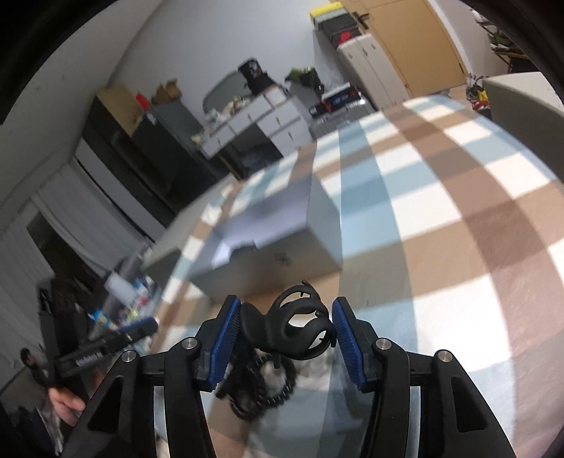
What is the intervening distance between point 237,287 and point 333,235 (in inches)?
4.92

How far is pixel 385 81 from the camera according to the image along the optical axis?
1.09 meters

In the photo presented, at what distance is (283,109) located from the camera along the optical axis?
145.4 cm

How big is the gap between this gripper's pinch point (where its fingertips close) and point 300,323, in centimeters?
7.0

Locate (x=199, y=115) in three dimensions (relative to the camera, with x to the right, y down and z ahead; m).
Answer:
(-0.980, -1.433, 1.953)

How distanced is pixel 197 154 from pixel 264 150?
2.196 ft

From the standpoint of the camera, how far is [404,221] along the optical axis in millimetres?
190

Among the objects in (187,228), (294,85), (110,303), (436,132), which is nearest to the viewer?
(436,132)

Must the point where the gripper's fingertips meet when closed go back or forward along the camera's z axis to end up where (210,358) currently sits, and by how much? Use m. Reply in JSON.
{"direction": "back", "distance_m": 0.062}

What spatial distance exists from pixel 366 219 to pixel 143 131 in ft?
7.83

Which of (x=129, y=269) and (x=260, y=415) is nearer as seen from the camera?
(x=260, y=415)

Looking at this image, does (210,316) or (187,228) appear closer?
(210,316)

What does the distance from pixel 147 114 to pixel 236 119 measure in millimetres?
968

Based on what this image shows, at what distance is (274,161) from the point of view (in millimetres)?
1941

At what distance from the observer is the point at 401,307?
13.9 centimetres

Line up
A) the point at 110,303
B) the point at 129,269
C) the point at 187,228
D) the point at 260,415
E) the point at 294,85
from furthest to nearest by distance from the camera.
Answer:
the point at 294,85 > the point at 129,269 > the point at 110,303 > the point at 187,228 > the point at 260,415

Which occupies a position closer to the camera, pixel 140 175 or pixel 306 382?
pixel 306 382

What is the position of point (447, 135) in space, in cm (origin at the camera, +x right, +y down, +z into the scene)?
(23.5, -16.1, 22.6)

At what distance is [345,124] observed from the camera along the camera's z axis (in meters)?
1.24

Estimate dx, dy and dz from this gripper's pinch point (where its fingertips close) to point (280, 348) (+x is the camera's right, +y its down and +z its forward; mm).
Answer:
(-5, 19, -22)

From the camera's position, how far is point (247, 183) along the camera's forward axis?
678 millimetres

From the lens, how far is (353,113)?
1.17m

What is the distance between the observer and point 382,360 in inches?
2.56

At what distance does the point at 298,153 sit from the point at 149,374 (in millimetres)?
596

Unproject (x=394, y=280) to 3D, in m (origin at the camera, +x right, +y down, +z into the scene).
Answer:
(0.085, 0.029, 0.158)

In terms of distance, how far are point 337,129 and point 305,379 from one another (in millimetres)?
1460

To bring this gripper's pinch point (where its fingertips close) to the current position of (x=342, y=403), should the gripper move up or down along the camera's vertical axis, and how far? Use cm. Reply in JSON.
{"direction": "down", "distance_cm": 7.1}
